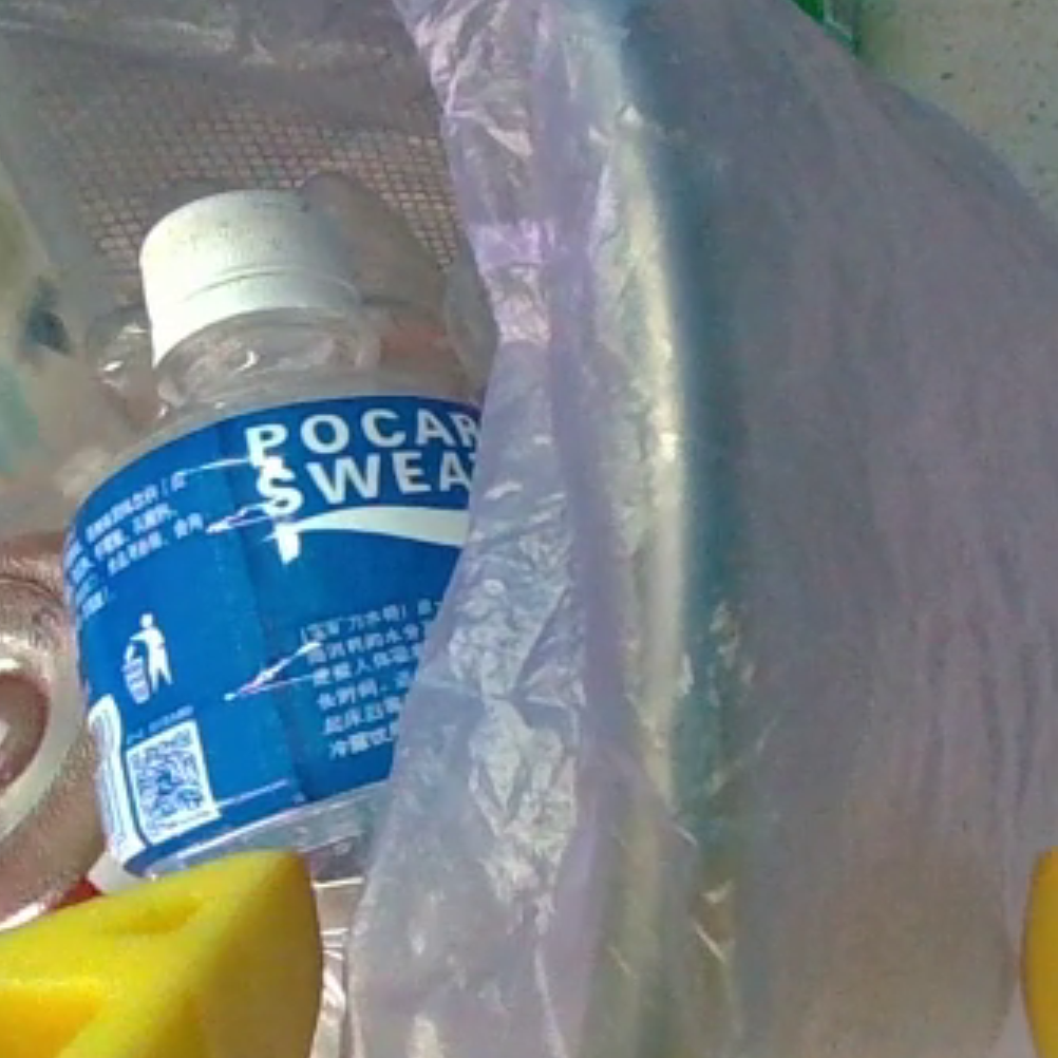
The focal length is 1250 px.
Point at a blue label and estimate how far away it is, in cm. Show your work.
Pixel: (261, 565)
Opposite edges: (258, 412), (319, 800)
Apparent size = sqrt((319 - 258)^2 + (800 - 412)^2) = 393 px
Physical size ≈ 4.5 cm
Distance = focal length * physical size / apparent size = 1250 * 4.5 / 393 = 14.3 cm
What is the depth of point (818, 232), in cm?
9.8
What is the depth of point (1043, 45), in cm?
39.1
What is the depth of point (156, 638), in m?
0.140
